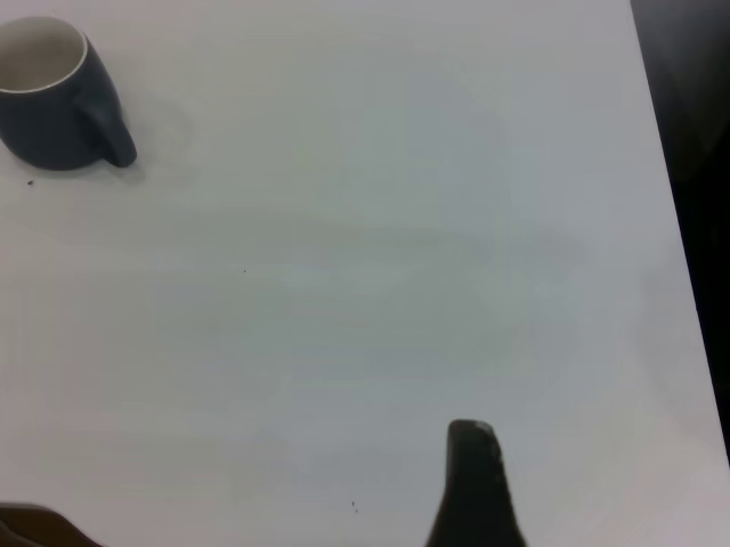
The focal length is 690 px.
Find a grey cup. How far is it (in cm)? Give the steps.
Pixel: (51, 98)
Endpoints: (68, 23), (68, 170)
Span in pixels = 170 - 23 = 147 px
Real span ≈ 11.1 cm
Distance = focal length * real span / span in pixels = 690 * 11.1 / 147 = 52.1 cm
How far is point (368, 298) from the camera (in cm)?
52.2
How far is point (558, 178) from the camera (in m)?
0.58
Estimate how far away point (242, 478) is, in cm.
45.8
